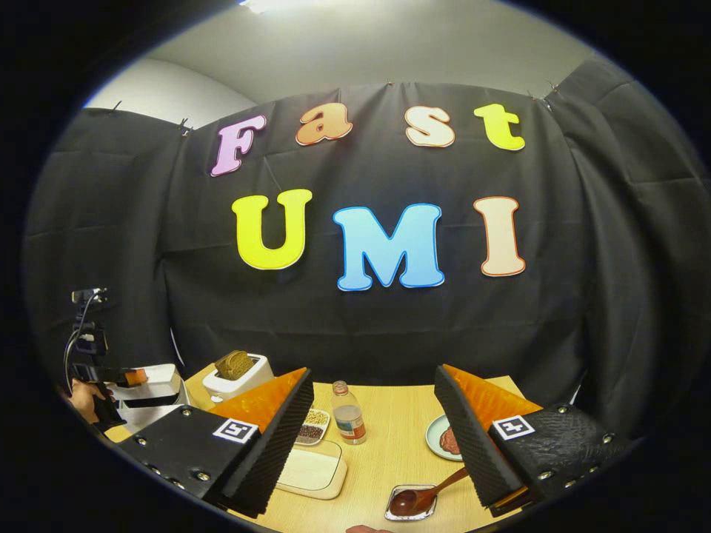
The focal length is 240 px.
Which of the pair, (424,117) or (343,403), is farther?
(424,117)

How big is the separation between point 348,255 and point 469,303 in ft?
1.469

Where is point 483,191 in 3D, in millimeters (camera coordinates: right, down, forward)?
(446, -306, 725)

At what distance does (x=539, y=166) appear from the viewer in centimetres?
66.8

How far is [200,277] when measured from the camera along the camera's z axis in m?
0.866

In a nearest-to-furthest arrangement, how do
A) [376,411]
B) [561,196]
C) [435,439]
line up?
[435,439], [376,411], [561,196]

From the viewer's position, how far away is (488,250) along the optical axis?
0.720 metres

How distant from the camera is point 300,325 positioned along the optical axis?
0.839 m

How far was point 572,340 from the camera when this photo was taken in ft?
1.933

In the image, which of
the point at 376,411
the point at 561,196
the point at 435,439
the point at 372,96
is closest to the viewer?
the point at 435,439

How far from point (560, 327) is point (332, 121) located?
4.228 feet

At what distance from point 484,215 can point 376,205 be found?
379mm

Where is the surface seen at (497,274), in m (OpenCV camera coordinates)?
(0.479, 0.029, 0.712)

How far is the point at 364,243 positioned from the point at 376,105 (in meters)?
0.675

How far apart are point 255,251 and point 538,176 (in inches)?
45.37

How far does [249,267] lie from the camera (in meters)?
0.856

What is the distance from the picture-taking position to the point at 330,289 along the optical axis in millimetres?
818

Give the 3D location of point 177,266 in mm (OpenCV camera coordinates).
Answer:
(-802, -6, 855)

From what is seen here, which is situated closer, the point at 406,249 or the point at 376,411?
the point at 376,411

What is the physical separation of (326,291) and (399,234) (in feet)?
1.082

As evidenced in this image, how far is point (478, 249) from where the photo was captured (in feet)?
2.387

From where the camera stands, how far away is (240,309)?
0.864m
